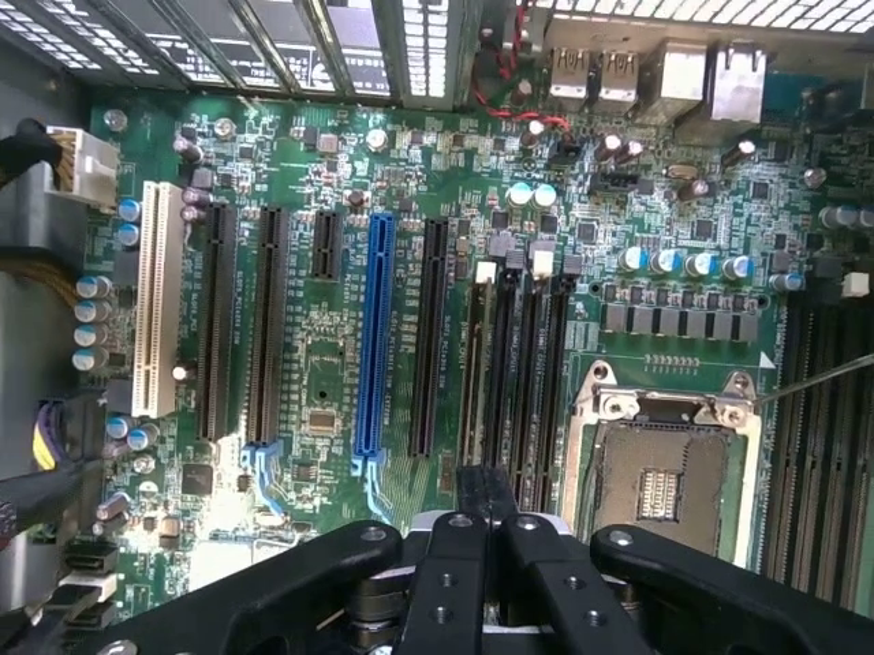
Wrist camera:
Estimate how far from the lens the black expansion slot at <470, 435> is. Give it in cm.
20.8 cm

